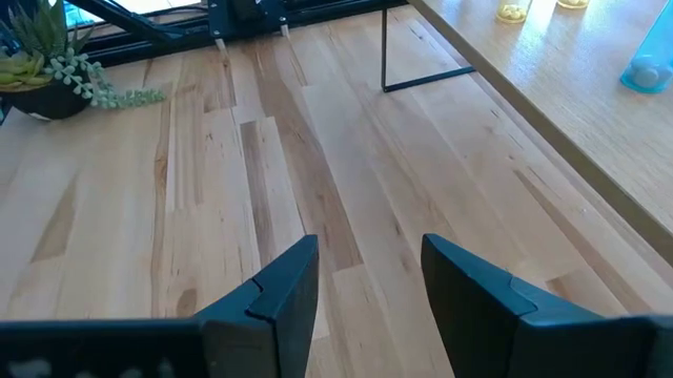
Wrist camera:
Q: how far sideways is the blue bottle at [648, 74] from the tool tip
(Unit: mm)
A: 158 to the right
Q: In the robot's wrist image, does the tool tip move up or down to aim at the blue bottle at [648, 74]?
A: up
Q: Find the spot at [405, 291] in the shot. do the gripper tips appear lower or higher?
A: higher
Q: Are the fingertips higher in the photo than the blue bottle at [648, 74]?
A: no
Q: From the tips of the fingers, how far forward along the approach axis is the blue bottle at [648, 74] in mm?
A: 102
